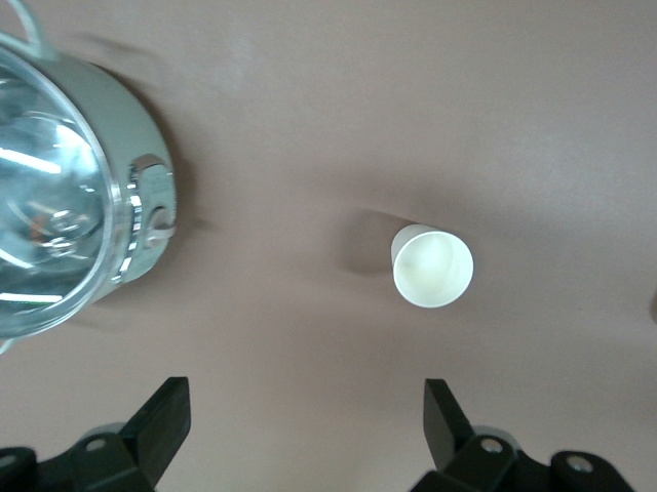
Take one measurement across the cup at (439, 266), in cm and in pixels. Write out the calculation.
Actual span ~ 7.7 cm
Opposite edges: (392, 266), (472, 266)
Span in the image = 472 - 392 = 80 px
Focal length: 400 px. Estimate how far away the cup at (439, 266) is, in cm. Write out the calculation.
Distance from the camera = focal length * actual span / span in the image = 400 * 7.7 / 80 = 38.5 cm
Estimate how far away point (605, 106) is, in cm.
42.2
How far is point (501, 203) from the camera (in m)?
0.449
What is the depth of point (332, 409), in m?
0.519
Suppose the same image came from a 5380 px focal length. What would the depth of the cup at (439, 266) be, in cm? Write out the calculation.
Distance from the camera = focal length * actual span / span in the image = 5380 * 7.7 / 80 = 517.8 cm
